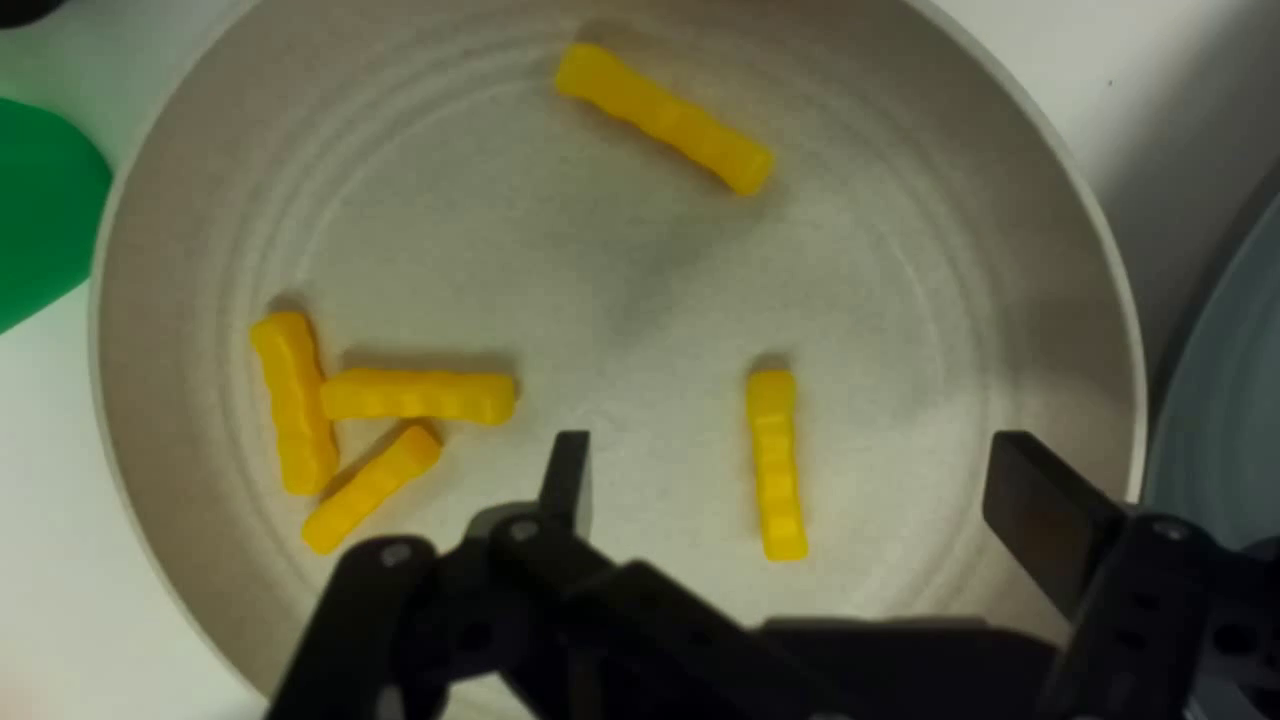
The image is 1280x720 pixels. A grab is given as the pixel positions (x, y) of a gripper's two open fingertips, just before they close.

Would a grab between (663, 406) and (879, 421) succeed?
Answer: Yes

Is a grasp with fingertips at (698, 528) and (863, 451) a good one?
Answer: Yes

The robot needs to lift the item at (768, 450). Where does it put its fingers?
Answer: [[715, 464], [838, 458]]

